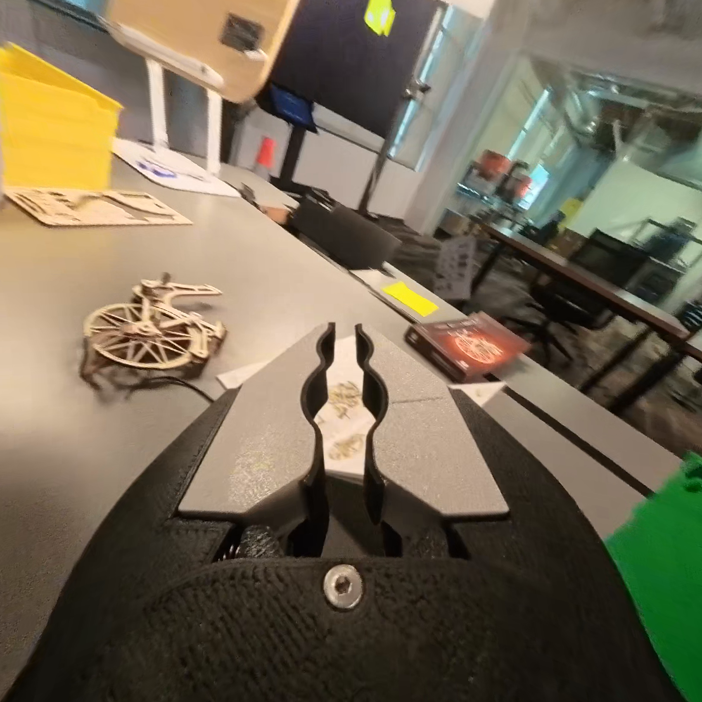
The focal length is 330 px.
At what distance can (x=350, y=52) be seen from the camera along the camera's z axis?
166.6 centimetres

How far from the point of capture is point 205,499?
0.066m

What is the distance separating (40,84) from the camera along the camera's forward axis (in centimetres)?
31.4

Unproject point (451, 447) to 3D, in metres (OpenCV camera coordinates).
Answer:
(0.024, 0.023, 0.078)

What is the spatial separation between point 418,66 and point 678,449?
118.18 inches

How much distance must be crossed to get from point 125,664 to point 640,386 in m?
2.577

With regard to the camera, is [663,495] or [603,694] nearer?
[603,694]

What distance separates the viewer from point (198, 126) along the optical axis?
2.363 metres

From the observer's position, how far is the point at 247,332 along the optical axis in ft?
0.990

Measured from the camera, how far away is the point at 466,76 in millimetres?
4510

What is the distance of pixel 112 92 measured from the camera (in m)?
2.246

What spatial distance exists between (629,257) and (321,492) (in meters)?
3.261

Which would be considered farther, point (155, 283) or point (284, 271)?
point (284, 271)

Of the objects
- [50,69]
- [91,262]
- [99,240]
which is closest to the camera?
[91,262]

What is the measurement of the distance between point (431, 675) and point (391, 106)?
8.130 ft

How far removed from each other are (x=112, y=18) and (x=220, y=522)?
0.842 metres

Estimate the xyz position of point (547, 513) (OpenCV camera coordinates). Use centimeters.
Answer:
(3.8, 3.1, 6.4)

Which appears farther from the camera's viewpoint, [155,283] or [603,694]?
[155,283]

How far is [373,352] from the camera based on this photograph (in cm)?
11.3

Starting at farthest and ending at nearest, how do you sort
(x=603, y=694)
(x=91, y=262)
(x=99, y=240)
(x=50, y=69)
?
(x=50, y=69) > (x=99, y=240) > (x=91, y=262) > (x=603, y=694)

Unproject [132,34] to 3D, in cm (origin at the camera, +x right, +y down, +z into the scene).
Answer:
(-33.7, -48.6, 51.6)

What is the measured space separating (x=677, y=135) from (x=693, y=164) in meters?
0.464

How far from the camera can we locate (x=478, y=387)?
274 mm
